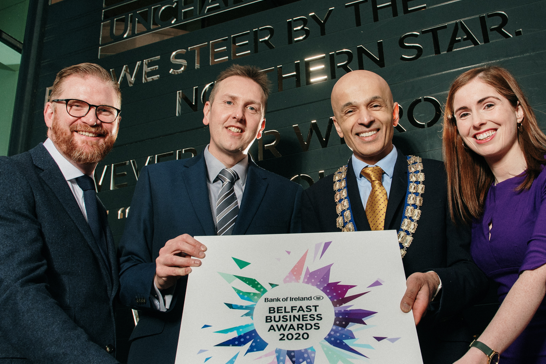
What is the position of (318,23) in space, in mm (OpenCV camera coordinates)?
(320, -1096, 3180)

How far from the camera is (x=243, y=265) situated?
56.1 inches

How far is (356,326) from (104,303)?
968mm

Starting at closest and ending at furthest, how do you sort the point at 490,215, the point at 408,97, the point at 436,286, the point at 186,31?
1. the point at 436,286
2. the point at 490,215
3. the point at 408,97
4. the point at 186,31

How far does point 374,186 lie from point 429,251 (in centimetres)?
36

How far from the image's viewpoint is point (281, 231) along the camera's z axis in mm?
2014

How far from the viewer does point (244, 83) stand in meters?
2.27

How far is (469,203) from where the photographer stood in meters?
1.75

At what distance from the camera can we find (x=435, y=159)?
2494mm

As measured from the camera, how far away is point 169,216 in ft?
6.31

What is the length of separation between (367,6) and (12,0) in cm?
357

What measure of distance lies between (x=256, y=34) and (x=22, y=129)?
2.05 m

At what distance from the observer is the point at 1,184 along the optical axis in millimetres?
1638

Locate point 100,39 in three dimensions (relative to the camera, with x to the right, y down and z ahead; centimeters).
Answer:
(-144, -119, 391)

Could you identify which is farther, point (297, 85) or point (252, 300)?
point (297, 85)

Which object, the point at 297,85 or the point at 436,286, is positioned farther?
the point at 297,85

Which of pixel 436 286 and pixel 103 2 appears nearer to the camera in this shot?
pixel 436 286

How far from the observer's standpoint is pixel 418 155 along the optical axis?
259 cm

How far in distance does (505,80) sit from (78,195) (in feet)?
6.01

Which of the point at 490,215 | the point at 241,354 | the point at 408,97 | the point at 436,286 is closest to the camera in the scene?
the point at 241,354

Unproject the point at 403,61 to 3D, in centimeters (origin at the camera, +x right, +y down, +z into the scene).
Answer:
(82, -75, 283)

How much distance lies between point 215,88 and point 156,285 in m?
1.14

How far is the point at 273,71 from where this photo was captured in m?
3.19
